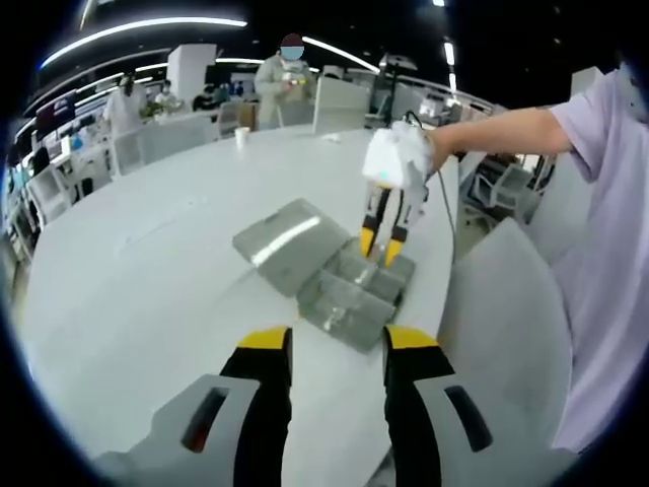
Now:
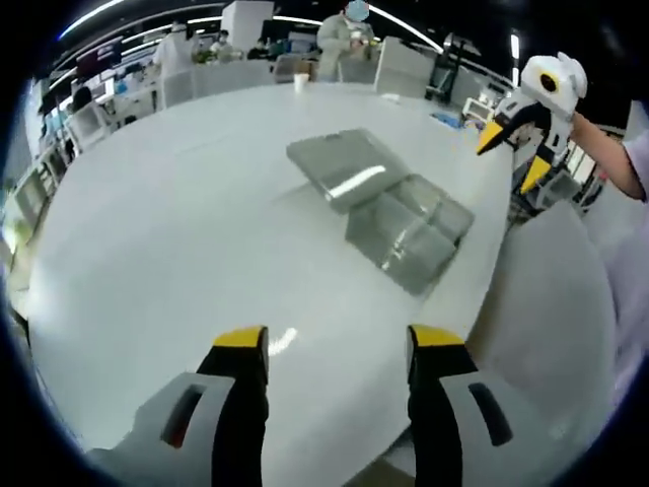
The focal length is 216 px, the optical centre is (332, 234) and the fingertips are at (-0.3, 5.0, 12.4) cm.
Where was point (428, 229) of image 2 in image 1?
[367, 299]
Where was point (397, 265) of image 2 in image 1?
[347, 331]
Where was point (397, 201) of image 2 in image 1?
[335, 276]
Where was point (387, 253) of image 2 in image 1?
[337, 323]
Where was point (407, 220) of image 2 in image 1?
[348, 293]
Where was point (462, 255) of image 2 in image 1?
[408, 305]
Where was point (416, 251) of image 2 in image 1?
[361, 317]
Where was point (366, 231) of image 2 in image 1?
[315, 307]
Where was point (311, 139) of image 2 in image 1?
[253, 225]
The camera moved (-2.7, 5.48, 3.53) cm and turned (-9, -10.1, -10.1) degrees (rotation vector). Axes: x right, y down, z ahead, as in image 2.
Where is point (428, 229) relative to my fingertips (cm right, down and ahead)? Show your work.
Match in image 1: (367, 299)
Lens distortion: small
Corrected for the turn = (367, 299) rotated by (9, 10.1, 10.1) degrees = (396, 274)
Shift in y = 274 − 229 = 45 px
Pixels from centre = 274 − 234 = 40 px
Depth = (focal length × move down − pixels from centre × move ahead) / shift = (216 × 5.48 − 40 × 3.53) / 45 = (1183.68 − 141.2) / 45 = 1042.48 / 45 = 23.2 cm
Right of the camera ≈ 11.0 cm
Down from the camera ≈ -0.6 cm
From the fingertips = (right, down, depth) − fingertips = (11.0, -0.6, 23.2) − (-0.3, 5.0, 12.4) = (11.3, -5.6, 10.8) cm
If I closed now, would that point be between the fingertips? no
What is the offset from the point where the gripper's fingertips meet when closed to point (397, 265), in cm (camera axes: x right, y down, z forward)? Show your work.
Match in image 1: (347, 331)
Lens distortion: too large to triangulate
Estimated depth ≈ 23.3 cm
Right of the camera ≈ 7.2 cm
Down from the camera ≈ 3.4 cm
From the fingertips = (right, down, depth) − fingertips = (7.2, 3.4, 23.3) − (-0.3, 5.0, 12.4) = (7.5, -1.6, 10.9) cm
If I closed now, would that point be between the fingertips? no
